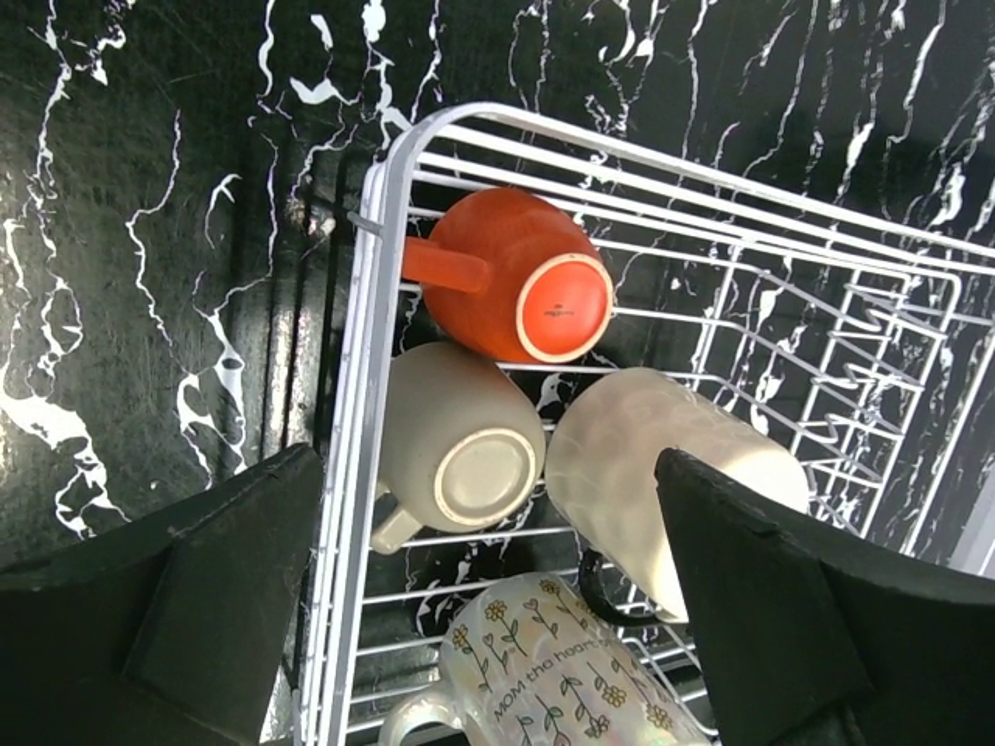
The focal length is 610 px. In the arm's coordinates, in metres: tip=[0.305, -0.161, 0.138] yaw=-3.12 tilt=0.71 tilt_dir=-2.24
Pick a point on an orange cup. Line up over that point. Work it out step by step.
Orange cup: pixel (516, 280)
Where the gripper would land: (349, 333)
Error right in the image: about 0.035 m
Error up in the image: about 0.032 m
Image right, in the arm's axes = (cos(yaw), sin(yaw)) = (cos(-3.12), sin(-3.12)) = (-1.000, -0.022)
Image up, in the arm's axes = (-sin(yaw), cos(yaw)) = (0.022, -1.000)
Move = error right * image right + error up * image up = 0.035 * (-1.000, -0.022) + 0.032 * (0.022, -1.000) = (-0.034, -0.033) m
Target = tip + move = (0.305, -0.161) + (-0.034, -0.033) = (0.271, -0.194) m
Distance to move = sqrt((-0.034)^2 + (-0.033)^2) = 0.047 m
Already lined up (within 0.02 m)? 0.047 >= 0.02, so no
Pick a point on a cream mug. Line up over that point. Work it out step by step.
Cream mug: pixel (534, 672)
Where the gripper would land: (349, 333)
Error right in the image: about 0.050 m
Error up in the image: about -0.139 m
Image right, in the arm's axes = (cos(yaw), sin(yaw)) = (cos(-3.12), sin(-3.12)) = (-1.000, -0.022)
Image up, in the arm's axes = (-sin(yaw), cos(yaw)) = (0.022, -1.000)
Move = error right * image right + error up * image up = 0.050 * (-1.000, -0.022) + (-0.139) * (0.022, -1.000) = (-0.053, 0.138) m
Target = tip + move = (0.305, -0.161) + (-0.053, 0.138) = (0.252, -0.023) m
Distance to move = sqrt((-0.053)^2 + 0.138^2) = 0.148 m
Already lined up (within 0.02 m)? 0.148 >= 0.02, so no
